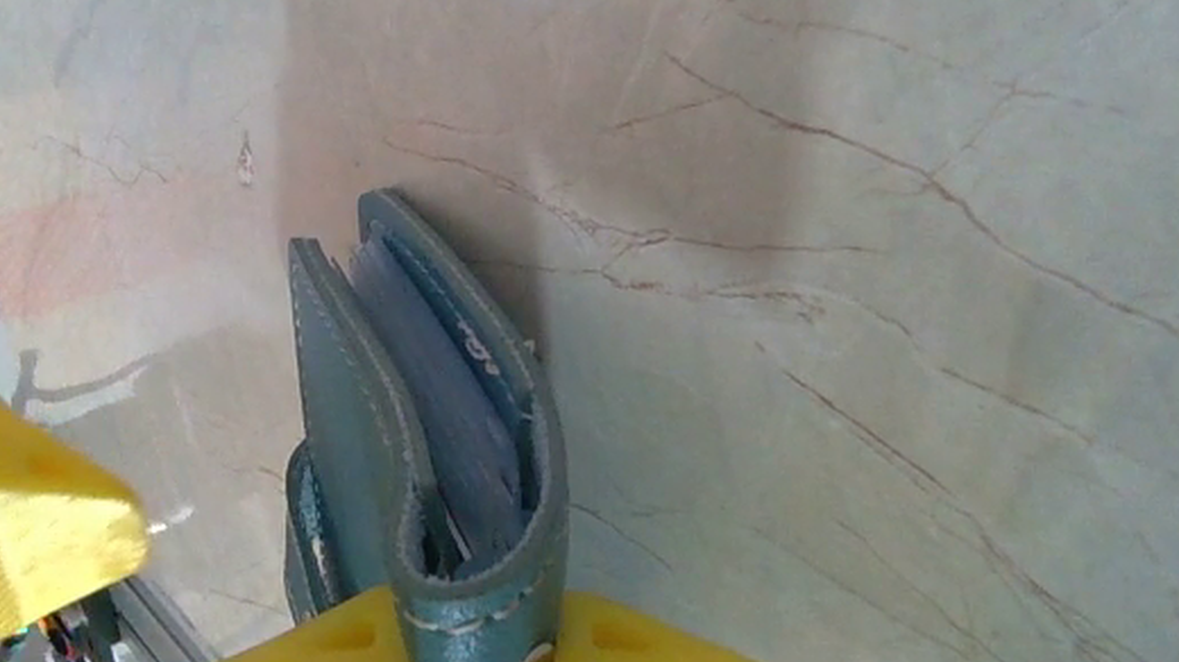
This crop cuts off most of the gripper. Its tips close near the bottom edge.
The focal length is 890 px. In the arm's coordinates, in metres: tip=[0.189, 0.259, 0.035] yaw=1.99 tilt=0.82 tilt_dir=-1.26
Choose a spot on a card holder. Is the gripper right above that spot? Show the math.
Card holder: at (418, 416)
Spot straight below the gripper: (649, 528)
Error right in the picture ≈ -0.009 m
Error up in the picture ≈ 0.025 m
Picture right, in the arm's axes = (cos(yaw), sin(yaw)) = (cos(1.99), sin(1.99)) = (-0.407, 0.913)
Picture up, in the arm's axes = (-sin(yaw), cos(yaw)) = (-0.913, -0.407)
Move = error right × picture right + error up × picture up = -0.009 × (-0.407, 0.913) + 0.025 × (-0.913, -0.407) = (-0.019, -0.018) m
Target = tip + move = (0.189, 0.259) + (-0.019, -0.018) = (0.170, 0.241) m
Length of the move = √((-0.019)² + (-0.018)²) = 0.026 m
Lined up (within 0.02 m)? 0.026 ≥ 0.02, so no
